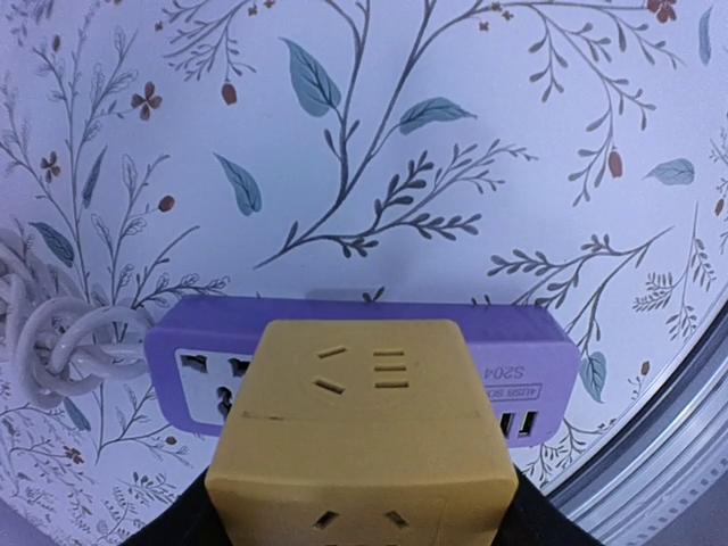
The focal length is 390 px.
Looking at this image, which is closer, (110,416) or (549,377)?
(549,377)

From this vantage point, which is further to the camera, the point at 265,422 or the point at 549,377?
the point at 549,377

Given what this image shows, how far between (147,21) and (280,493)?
0.535ft

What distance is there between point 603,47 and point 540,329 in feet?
0.364

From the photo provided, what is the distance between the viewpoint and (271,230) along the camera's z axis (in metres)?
0.141

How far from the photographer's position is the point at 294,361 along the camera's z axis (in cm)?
8.9

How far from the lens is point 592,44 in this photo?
112 mm

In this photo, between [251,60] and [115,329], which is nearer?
[251,60]

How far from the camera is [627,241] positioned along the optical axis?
13.5 cm

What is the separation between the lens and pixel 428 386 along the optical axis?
0.080 meters

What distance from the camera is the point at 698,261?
0.445 feet

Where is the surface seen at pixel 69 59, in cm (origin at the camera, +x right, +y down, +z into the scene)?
(-12.7, -9.1, 12.0)

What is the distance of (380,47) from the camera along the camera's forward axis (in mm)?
119

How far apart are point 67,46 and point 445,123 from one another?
0.542ft

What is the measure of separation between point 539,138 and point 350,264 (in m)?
0.084

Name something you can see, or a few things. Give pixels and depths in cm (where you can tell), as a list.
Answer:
- yellow plug [364, 456]: 6.2 cm
- coiled white cord [51, 342]
- purple power strip [535, 347]: 11.9 cm

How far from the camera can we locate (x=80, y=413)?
0.181m

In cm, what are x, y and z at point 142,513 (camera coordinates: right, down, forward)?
(-15.7, 17.8, 21.0)
